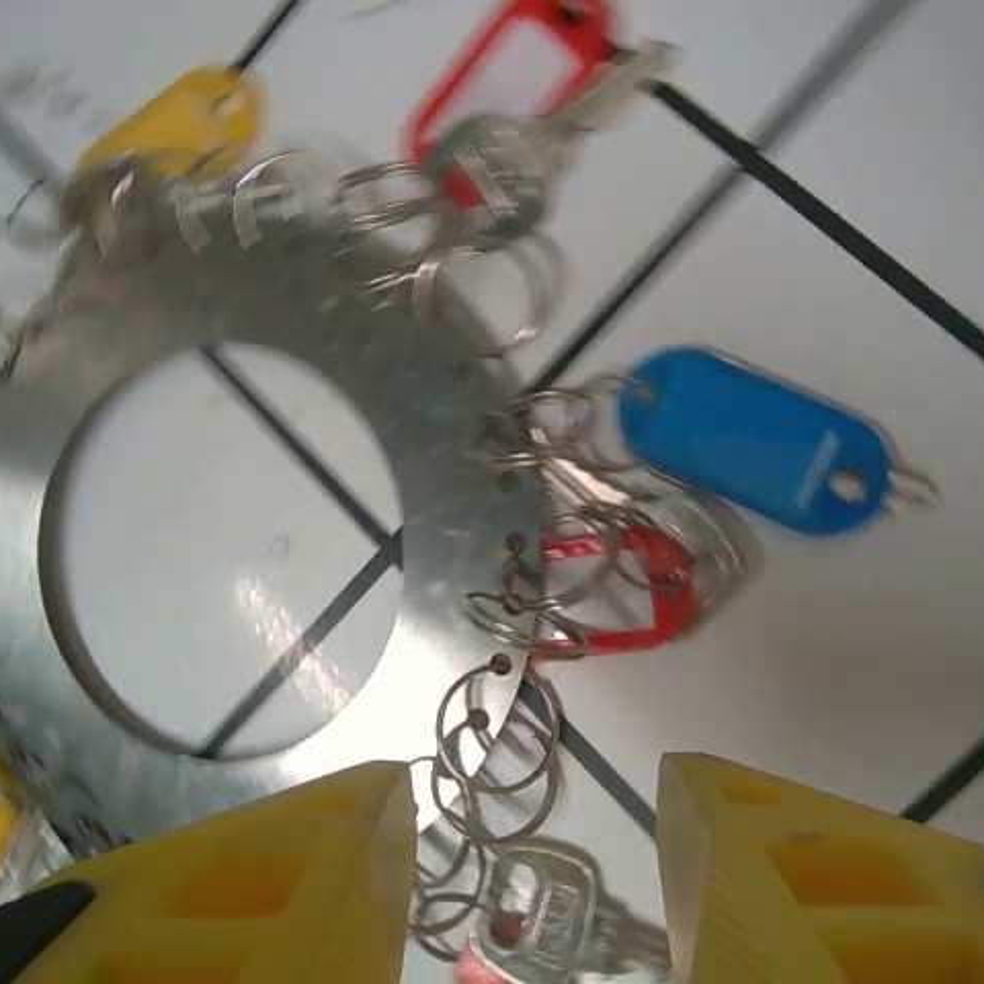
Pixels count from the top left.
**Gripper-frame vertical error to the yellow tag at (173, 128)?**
Up: 6.7 centimeters.

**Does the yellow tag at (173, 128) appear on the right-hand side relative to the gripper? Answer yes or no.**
No.

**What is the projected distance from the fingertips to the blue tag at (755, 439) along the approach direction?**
6.4 centimeters.

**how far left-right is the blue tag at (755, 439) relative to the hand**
Right: 3.9 centimeters.

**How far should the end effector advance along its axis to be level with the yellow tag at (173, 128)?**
12.9 centimeters.

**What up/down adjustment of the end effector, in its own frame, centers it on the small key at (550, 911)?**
Down: 6.3 centimeters.

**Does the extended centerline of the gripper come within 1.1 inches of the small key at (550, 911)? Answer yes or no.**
No.

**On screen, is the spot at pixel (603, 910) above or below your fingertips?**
Below.

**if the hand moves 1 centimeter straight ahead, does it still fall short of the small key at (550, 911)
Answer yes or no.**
Yes.

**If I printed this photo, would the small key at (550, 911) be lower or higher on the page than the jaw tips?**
Lower.

